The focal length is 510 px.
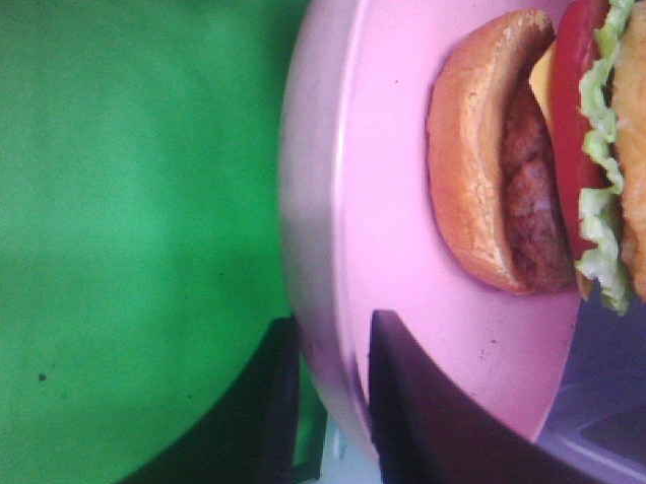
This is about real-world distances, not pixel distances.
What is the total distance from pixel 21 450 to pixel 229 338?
81 millimetres

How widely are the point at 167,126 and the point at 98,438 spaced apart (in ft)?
0.39

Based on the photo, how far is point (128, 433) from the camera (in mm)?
199

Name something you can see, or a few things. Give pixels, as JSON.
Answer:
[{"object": "burger", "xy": [525, 170]}, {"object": "plate", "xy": [404, 253]}]

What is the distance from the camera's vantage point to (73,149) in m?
0.17

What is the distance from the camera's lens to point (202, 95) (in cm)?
19.5

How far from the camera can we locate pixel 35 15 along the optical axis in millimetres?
153

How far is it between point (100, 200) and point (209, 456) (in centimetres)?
13.1

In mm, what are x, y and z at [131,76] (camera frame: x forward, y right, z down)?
(176, -66, -57)

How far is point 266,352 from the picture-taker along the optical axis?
101mm

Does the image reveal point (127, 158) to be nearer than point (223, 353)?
Yes

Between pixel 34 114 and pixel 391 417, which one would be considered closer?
pixel 391 417

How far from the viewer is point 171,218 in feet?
0.63

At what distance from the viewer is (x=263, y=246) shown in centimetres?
22.3

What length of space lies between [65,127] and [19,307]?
0.06 m

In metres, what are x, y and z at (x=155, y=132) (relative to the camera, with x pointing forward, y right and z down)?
(0.184, -0.060, -0.040)

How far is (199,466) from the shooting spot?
0.07 metres

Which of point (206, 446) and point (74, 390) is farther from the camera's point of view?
point (74, 390)
